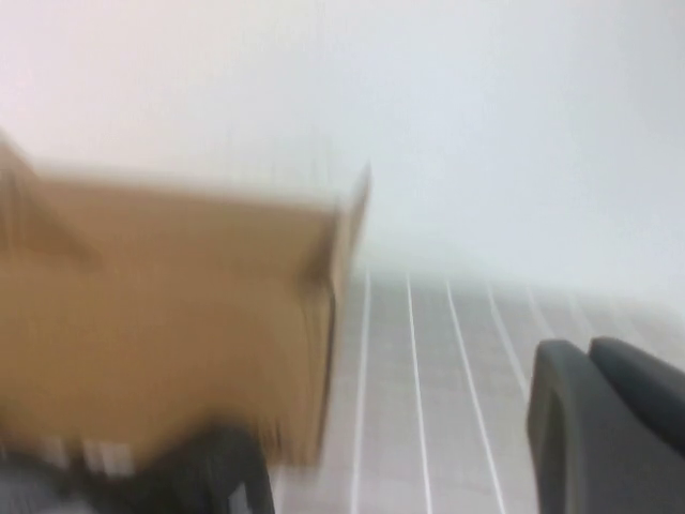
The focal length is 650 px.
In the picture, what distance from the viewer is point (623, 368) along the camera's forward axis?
97mm

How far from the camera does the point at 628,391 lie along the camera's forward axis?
0.085 m

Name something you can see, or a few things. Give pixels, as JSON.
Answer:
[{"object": "box", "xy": [162, 301]}, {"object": "dark blurred shoe", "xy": [204, 471]}]
